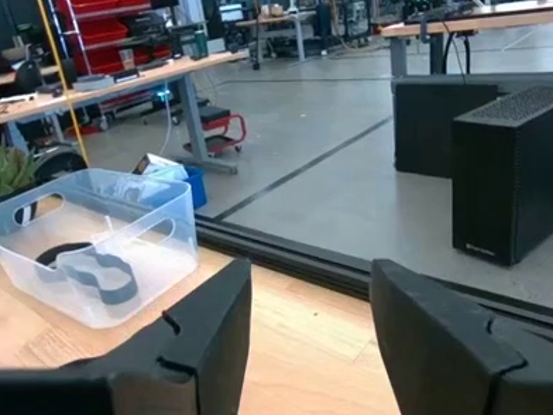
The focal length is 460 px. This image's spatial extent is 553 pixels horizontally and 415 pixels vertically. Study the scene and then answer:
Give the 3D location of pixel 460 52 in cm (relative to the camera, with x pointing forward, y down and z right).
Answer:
(295.7, -100.0, 119.0)

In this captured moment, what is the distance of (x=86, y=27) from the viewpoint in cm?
389.5

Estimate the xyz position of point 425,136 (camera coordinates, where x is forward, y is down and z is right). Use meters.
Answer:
(2.474, -0.384, 0.800)

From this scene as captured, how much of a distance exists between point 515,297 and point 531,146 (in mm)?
515

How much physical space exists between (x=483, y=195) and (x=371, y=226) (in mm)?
579

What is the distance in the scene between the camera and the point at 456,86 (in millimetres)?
2236

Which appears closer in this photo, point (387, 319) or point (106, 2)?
point (387, 319)

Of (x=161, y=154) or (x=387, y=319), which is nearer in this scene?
(x=387, y=319)

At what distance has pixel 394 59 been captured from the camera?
253.3cm

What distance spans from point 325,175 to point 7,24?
3.127 metres

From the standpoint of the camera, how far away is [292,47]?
17.771 feet

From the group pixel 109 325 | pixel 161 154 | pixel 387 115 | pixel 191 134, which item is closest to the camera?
pixel 109 325

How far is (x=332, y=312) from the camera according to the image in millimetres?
352

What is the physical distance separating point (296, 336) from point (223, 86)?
516.4cm

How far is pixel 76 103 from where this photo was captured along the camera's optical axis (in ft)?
7.381

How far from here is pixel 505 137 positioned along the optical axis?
1521 millimetres

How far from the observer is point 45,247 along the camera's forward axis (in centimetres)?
50.6

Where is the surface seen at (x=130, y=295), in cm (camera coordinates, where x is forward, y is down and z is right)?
(37.4, 7.3, -12.0)

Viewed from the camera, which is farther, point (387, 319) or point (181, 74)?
point (181, 74)

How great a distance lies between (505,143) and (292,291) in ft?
4.578

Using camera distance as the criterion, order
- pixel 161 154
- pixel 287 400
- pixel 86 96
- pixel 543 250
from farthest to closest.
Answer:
pixel 161 154
pixel 86 96
pixel 543 250
pixel 287 400

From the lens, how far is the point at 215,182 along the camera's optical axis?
116.73 inches

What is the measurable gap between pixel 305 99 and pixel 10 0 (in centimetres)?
278.2
